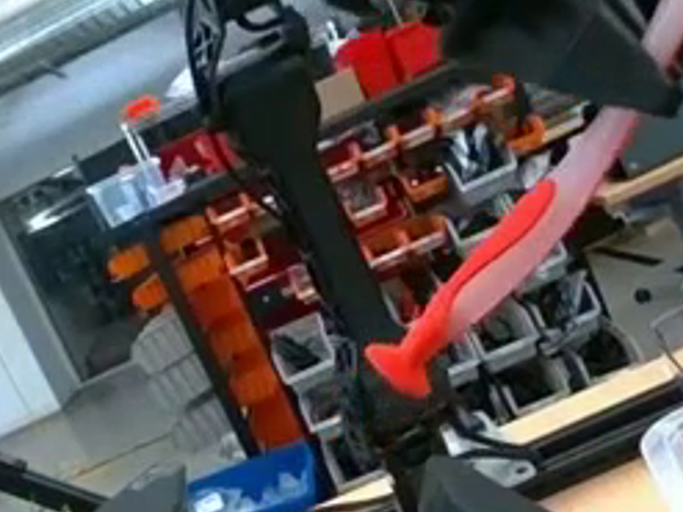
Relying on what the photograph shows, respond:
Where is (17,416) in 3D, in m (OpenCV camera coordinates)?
(-1.974, 0.973, 5.170)

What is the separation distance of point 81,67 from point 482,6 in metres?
5.270

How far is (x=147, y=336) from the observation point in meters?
2.839

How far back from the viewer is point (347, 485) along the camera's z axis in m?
2.472

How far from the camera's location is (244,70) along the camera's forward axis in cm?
66.3

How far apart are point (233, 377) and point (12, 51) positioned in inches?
123.27

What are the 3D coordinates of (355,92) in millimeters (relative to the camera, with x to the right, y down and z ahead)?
(24, -409, 2350)

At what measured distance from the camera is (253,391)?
8.865 ft

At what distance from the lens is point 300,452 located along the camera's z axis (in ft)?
8.478

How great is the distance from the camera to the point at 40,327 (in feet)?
17.069

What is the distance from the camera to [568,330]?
7.913ft

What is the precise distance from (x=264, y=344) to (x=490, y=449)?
6.326 feet

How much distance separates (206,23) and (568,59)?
370 millimetres

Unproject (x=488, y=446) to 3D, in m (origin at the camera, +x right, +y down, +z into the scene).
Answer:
(0.121, 0.163, 0.771)

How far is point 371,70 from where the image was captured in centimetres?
234.2

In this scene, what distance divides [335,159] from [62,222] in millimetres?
3304

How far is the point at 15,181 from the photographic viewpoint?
518.1 cm
